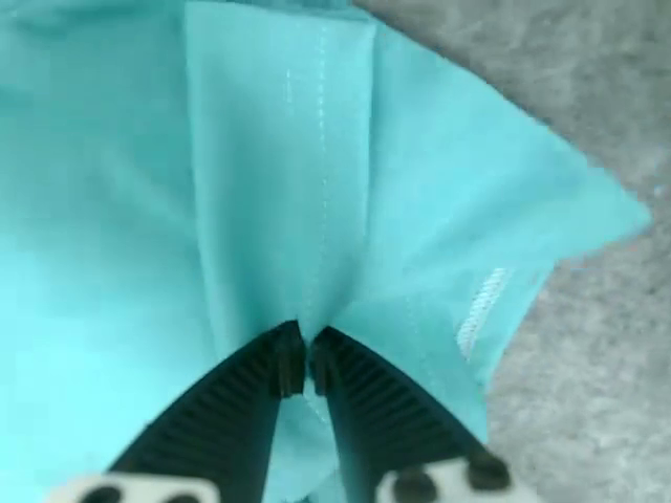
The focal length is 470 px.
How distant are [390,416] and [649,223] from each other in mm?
102

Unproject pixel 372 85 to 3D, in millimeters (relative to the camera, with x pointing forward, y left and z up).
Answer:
(118, -10, 41)

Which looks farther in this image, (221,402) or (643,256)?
(643,256)

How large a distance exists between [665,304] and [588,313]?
23 millimetres

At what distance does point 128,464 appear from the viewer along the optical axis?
8.0cm

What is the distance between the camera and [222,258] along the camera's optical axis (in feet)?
0.439

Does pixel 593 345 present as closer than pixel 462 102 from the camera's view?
No

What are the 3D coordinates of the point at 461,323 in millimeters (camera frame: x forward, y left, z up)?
(140, -38, -21)

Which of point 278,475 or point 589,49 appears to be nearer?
point 589,49

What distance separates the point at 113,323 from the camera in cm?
14.2

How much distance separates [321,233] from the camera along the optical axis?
130 mm

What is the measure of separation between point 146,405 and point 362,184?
0.320 feet

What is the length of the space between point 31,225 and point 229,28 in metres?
0.077

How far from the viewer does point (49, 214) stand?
0.131 m

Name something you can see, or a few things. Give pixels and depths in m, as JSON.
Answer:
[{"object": "teal shirt", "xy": [158, 157], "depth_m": 0.127}]

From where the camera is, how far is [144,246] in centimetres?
13.5

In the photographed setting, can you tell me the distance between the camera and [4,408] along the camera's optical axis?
0.152 m

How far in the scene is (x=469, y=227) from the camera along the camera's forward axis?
5.00 inches
